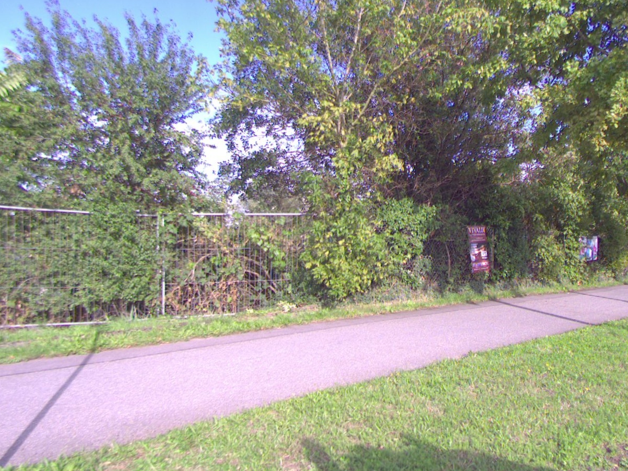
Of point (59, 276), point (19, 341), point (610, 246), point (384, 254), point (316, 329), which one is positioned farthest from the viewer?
point (610, 246)

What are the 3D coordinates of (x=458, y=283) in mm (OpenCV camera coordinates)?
(3579, 1131, 12506)

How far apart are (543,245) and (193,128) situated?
1125 cm

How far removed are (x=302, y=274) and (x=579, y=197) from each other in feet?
31.9

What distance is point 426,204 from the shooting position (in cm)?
1218

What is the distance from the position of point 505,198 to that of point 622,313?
5321mm

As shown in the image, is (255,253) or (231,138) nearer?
(255,253)

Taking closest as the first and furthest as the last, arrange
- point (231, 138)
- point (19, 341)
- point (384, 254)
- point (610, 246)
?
1. point (19, 341)
2. point (384, 254)
3. point (231, 138)
4. point (610, 246)

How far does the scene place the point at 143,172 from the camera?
9.32 m

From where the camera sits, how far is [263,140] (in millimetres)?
12425

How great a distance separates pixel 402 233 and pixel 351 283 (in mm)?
2430

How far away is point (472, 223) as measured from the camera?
13772 millimetres

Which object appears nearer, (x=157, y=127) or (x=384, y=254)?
(x=157, y=127)

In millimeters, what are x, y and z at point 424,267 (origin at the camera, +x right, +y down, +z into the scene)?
(2547, 708, 11724)

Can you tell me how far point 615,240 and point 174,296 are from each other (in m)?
17.3

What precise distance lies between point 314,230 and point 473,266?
570 centimetres

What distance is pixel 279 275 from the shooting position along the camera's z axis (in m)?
10.4

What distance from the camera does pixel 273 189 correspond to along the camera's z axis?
14.2m

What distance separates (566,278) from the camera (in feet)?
53.0

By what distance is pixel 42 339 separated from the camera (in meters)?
6.64

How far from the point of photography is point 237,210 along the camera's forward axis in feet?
32.2

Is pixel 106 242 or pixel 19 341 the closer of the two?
pixel 19 341

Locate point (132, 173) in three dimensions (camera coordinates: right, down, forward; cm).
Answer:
(-312, -102, 935)
